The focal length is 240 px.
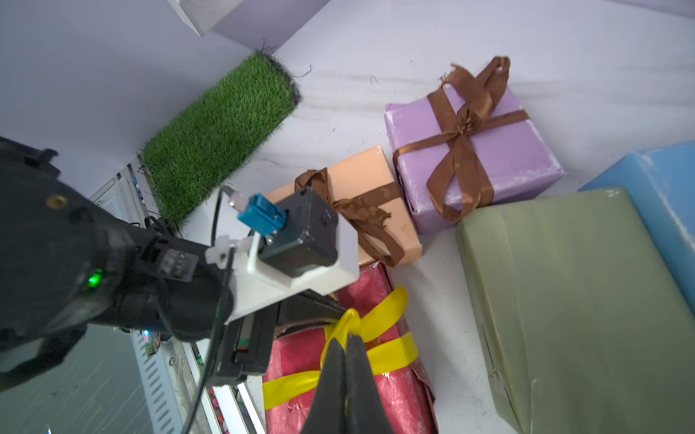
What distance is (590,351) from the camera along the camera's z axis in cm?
17.6

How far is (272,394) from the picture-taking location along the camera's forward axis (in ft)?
0.696

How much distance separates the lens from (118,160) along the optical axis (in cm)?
53.3

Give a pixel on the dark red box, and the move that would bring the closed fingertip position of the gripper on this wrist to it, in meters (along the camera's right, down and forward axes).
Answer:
(398,398), offset (0.042, 0.084, 0.093)

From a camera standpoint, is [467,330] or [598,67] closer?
[467,330]

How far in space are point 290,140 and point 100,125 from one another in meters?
0.390

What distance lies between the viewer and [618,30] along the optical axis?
0.333 meters

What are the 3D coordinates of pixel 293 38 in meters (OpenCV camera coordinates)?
(-0.111, -0.365, 0.550)

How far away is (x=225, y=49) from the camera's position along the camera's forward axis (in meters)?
0.523

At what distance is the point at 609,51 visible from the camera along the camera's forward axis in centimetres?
32.5

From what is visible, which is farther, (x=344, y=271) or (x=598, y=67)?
(x=598, y=67)

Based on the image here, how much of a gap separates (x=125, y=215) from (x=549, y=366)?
0.669 metres

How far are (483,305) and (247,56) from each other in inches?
24.66

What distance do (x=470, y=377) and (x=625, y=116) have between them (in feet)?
1.103

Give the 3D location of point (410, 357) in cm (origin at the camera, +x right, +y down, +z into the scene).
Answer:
(5.6, 11.3, 20.3)

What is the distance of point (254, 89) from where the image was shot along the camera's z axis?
479 millimetres

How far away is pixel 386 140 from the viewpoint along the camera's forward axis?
37.5 cm
